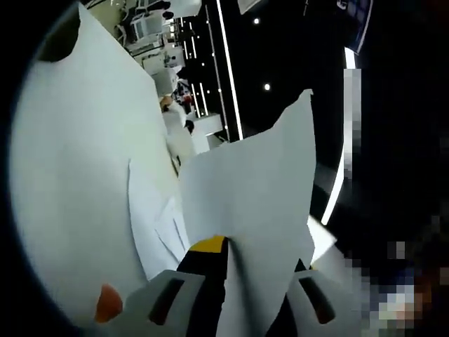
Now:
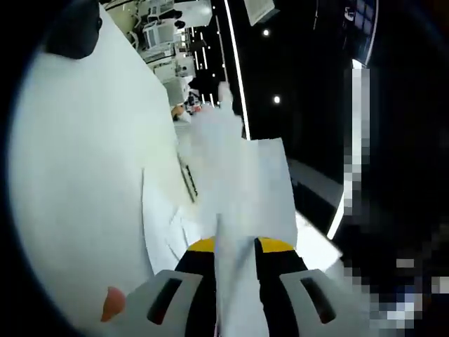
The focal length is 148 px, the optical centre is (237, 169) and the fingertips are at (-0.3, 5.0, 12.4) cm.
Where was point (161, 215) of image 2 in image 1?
[150, 208]
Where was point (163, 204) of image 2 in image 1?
[153, 196]
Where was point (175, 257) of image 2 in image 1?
[166, 248]
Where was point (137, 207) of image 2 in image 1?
[123, 200]
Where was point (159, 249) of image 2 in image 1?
[149, 242]
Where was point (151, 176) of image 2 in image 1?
[138, 168]
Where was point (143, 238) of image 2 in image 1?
[131, 231]
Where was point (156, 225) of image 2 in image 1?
[145, 218]
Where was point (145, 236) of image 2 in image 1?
[133, 229]
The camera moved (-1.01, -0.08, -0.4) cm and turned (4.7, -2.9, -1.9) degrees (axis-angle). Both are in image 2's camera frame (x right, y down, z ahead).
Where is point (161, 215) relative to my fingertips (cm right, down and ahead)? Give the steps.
Same point in image 1: (150, 208)
Lens distortion: too large to triangulate
Estimated depth ≈ 23.2 cm
Right of the camera ≈ -13.6 cm
Down from the camera ≈ 8.3 cm
From the fingertips = (right, down, depth) - fingertips = (-13.6, 8.3, 23.2) - (-0.3, 5.0, 12.4) = (-13.3, 3.3, 10.8) cm
Between the fingers? no
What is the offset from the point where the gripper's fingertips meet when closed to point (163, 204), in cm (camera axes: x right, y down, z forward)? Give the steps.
Same point in image 1: (153, 196)
Lens distortion: too large to triangulate
Estimated depth ≈ 26.9 cm
Right of the camera ≈ -15.0 cm
Down from the camera ≈ 7.1 cm
From the fingertips = (right, down, depth) - fingertips = (-15.0, 7.1, 26.9) - (-0.3, 5.0, 12.4) = (-14.7, 2.1, 14.5) cm
Between the fingers? no
